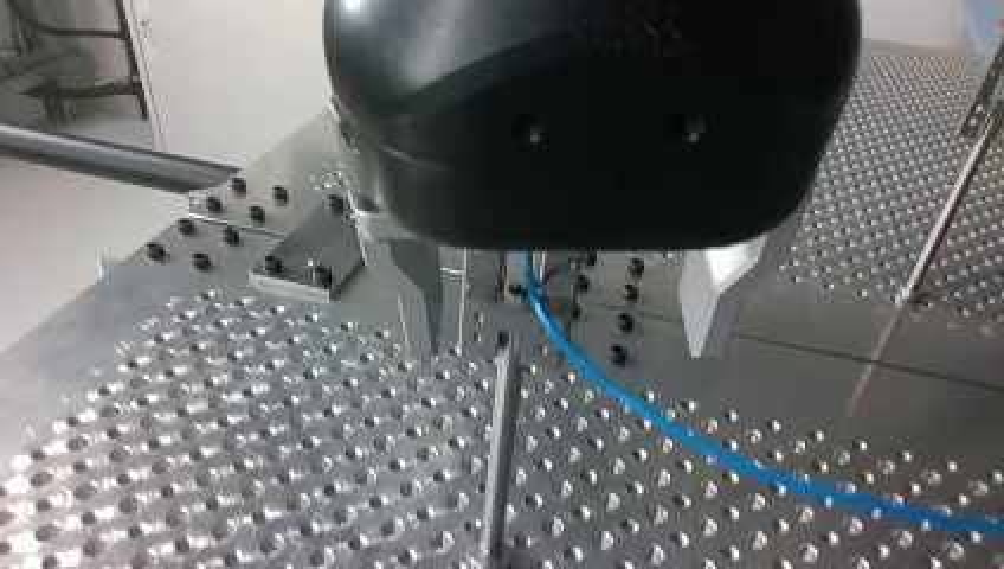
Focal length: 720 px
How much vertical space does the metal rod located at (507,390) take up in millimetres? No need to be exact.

Its top is 104 millimetres up.

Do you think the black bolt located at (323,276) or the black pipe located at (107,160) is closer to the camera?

The black bolt.

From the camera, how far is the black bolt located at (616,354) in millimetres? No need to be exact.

That's 372 millimetres.

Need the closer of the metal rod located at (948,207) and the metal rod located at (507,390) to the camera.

Pretty sure it's the metal rod located at (507,390).

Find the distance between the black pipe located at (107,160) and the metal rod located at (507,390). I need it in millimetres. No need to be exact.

~502 millimetres

